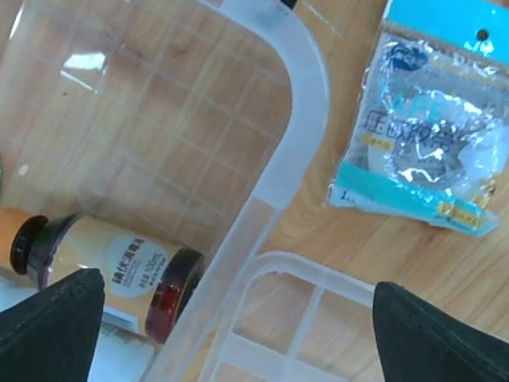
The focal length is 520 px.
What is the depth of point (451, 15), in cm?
20.5
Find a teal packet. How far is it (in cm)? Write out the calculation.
Location: (460, 81)
Edge pixels: (418, 218), (487, 2)
Size in pixels = sqrt((487 - 418)^2 + (218 - 2)^2) = 227 px
True size: about 9.0 cm
Distance = focal length * true size / size in pixels = 520 * 9.0 / 227 = 20.6 cm
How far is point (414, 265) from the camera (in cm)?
24.1
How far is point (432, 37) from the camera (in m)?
0.207
